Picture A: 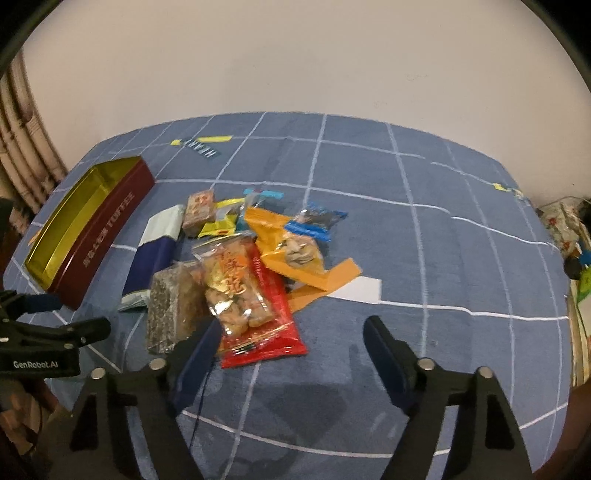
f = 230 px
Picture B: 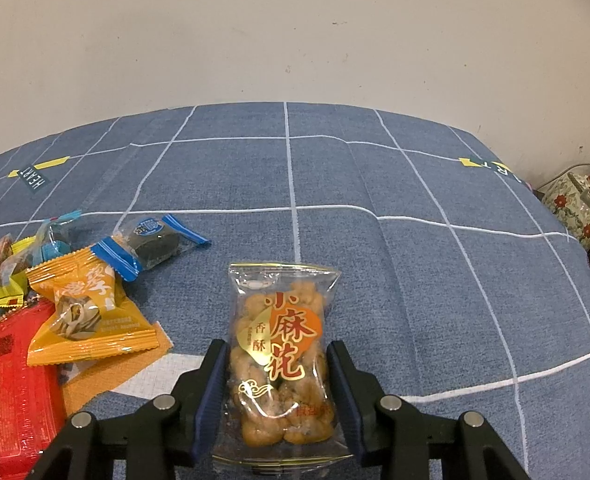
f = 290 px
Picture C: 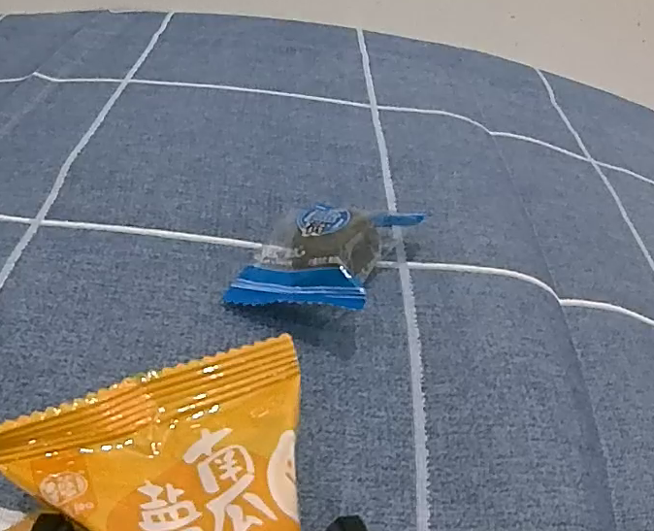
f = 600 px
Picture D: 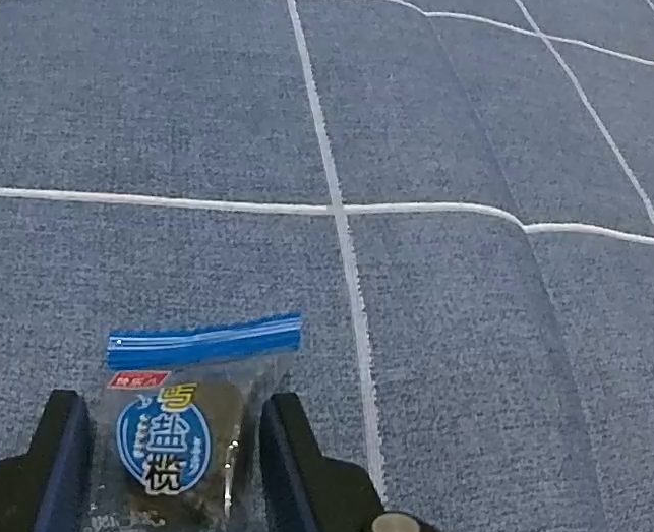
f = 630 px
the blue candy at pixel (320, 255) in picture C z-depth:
0.170 m.
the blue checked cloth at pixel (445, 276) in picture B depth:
0.164 m.
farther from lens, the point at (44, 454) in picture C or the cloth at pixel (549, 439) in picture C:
The cloth at pixel (549, 439) in picture C.
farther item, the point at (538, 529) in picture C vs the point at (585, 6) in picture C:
The point at (585, 6) in picture C.
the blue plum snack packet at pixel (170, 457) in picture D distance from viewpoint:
0.100 m.
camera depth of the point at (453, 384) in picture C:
0.164 m.
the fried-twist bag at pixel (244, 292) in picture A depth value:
0.152 m.
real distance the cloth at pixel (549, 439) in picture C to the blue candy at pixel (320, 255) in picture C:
0.083 m.
